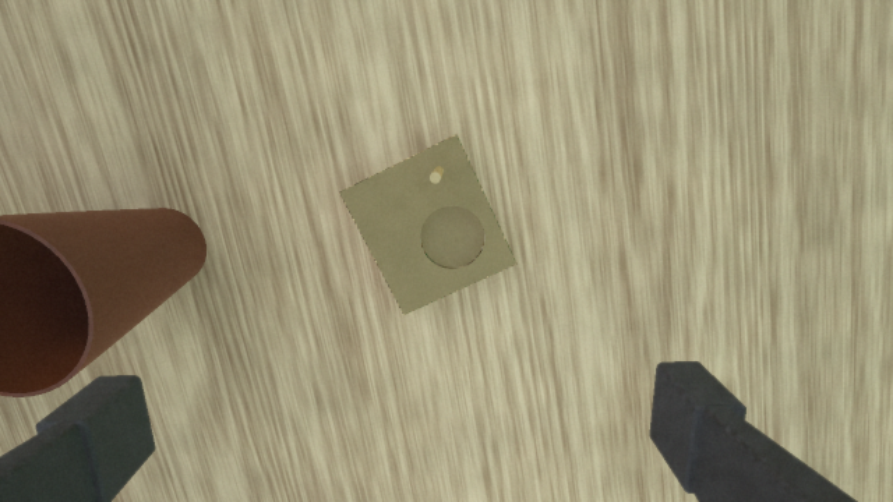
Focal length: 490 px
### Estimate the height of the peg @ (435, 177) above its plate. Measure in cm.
approximately 4.4 cm

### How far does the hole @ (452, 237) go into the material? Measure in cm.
approximately 0.4 cm

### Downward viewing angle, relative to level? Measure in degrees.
approximately 77 degrees

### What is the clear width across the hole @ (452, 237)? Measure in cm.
approximately 3.6 cm

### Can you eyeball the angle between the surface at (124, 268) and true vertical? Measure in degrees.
approximately 6 degrees

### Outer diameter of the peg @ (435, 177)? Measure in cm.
approximately 0.5 cm

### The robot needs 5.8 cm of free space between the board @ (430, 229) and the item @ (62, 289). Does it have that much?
yes

